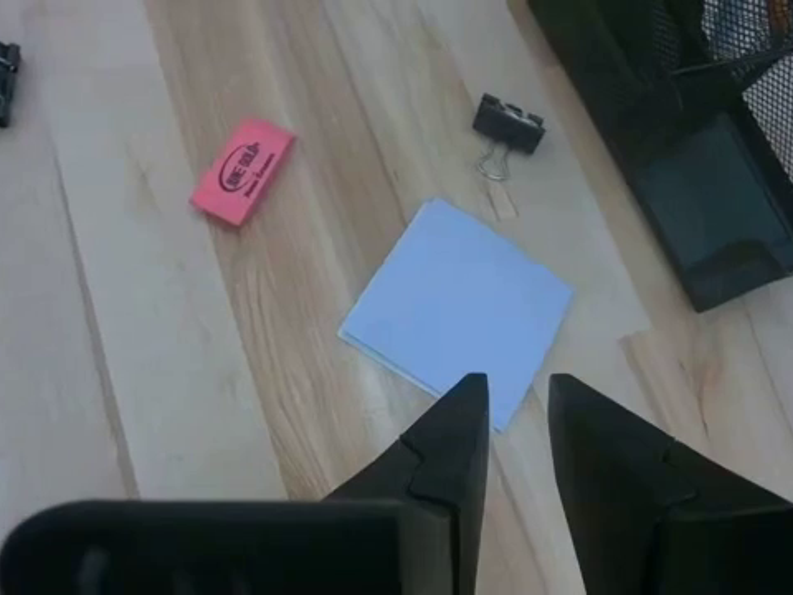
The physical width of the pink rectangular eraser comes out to 0.8 in.
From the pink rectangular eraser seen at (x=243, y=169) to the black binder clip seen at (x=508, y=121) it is 4.7 in.
